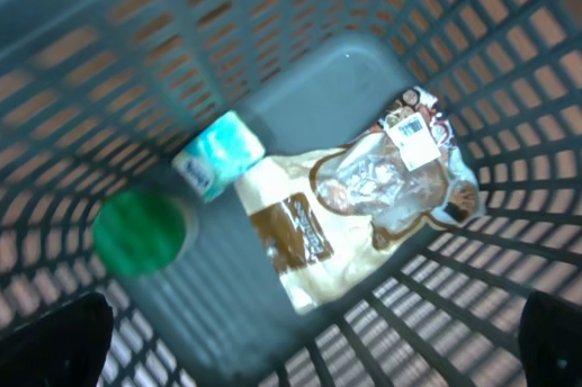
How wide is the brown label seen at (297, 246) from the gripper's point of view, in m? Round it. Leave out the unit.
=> 0.06
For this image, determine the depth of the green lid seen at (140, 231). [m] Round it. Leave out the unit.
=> 0.28
